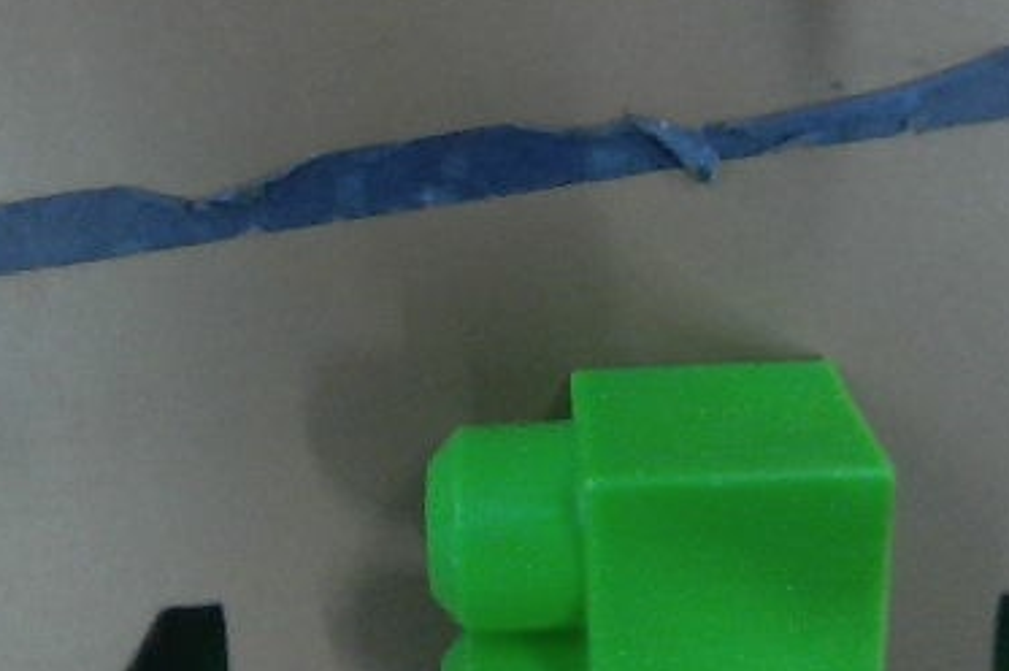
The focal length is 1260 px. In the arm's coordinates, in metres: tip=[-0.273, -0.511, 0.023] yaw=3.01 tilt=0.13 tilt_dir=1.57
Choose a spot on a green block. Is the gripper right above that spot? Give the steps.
Green block: at (658, 569)
Spot straight below the gripper: (603, 631)
Offset right in the picture ≈ 0.007 m
Offset up in the picture ≈ 0.011 m
Picture right, in the arm's axes = (cos(yaw), sin(yaw)) = (cos(3.01), sin(3.01)) = (-0.991, 0.131)
Picture up, in the arm's axes = (-sin(yaw), cos(yaw)) = (-0.131, -0.991)
Move = offset right × picture right + offset up × picture up = 0.007 × (-0.991, 0.131) + 0.011 × (-0.131, -0.991) = (-0.008, -0.010) m
Target = tip + move = (-0.273, -0.511) + (-0.008, -0.010) = (-0.281, -0.521) m
Distance to move = √((-0.008)² + (-0.010)²) = 0.013 m
Lined up (within 0.02 m)? 0.013 < 0.02, so yes
